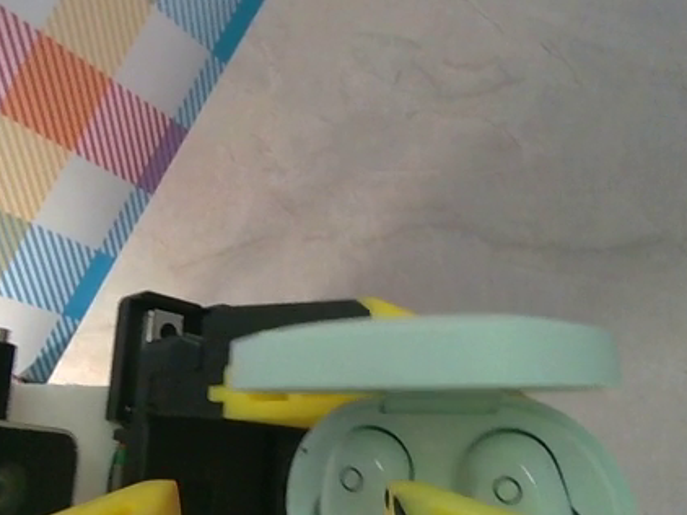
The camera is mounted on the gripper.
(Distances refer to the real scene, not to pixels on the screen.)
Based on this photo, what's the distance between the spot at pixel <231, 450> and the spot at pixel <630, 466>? about 269 mm
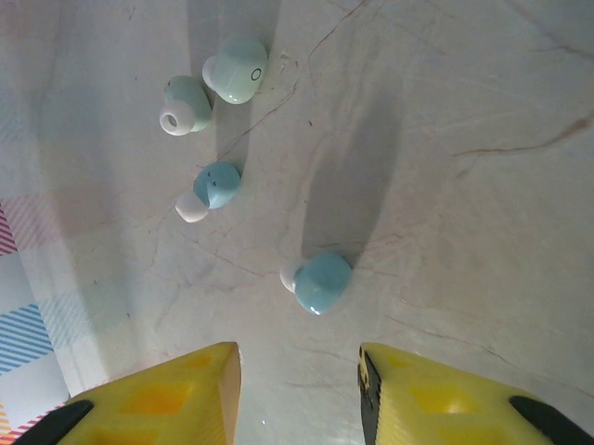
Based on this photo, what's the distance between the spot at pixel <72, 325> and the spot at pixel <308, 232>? about 407 mm
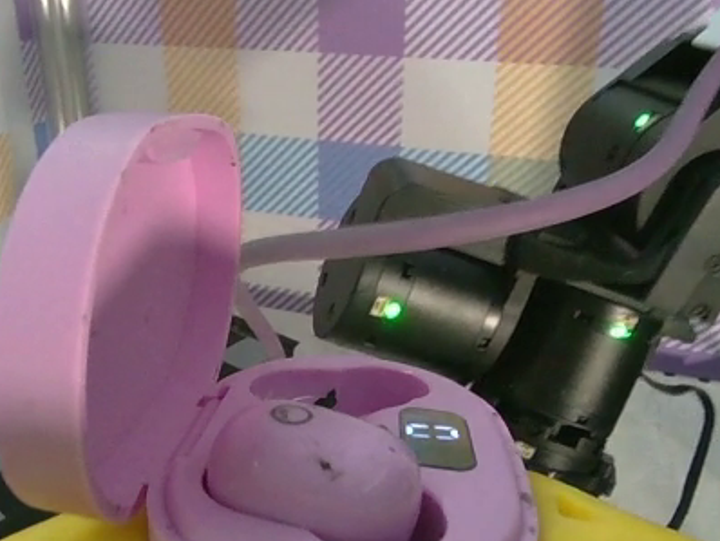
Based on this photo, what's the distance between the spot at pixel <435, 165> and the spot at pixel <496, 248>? about 485 mm
